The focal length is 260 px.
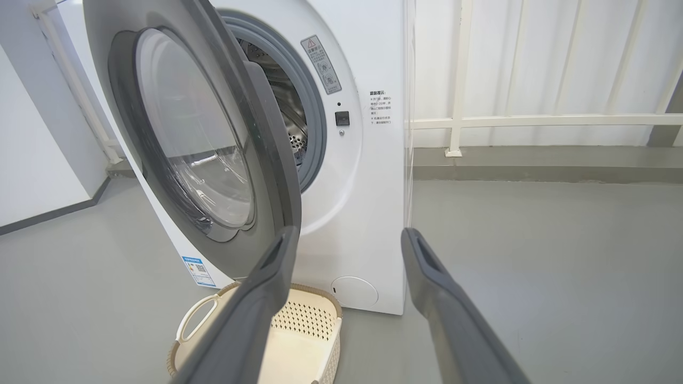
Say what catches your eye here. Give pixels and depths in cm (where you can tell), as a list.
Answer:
- low grey kerb [534,165]: 104.5 cm
- white railing [534,120]: 108.0 cm
- white wall [31,160]

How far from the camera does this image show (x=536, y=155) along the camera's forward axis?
112.0cm

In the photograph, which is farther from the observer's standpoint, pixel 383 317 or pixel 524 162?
pixel 524 162

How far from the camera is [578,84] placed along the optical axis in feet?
3.22

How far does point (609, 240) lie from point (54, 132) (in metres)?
2.24

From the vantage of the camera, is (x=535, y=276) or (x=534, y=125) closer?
(x=535, y=276)

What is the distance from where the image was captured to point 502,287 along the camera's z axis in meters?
0.61

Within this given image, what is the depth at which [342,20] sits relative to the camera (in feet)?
1.08

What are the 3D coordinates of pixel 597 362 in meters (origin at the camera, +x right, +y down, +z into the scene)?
(0.450, 0.299, 0.433)

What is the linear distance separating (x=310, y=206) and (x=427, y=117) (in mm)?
832

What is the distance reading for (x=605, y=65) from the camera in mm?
926

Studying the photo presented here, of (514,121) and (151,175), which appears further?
(514,121)

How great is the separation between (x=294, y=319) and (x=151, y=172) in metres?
0.41

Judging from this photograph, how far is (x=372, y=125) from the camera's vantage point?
0.38 m

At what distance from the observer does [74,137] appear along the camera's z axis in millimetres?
1337

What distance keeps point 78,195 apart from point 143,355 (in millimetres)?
1227

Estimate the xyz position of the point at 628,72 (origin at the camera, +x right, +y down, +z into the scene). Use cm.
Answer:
(107.9, -45.2, 91.8)

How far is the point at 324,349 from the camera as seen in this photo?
1.774ft
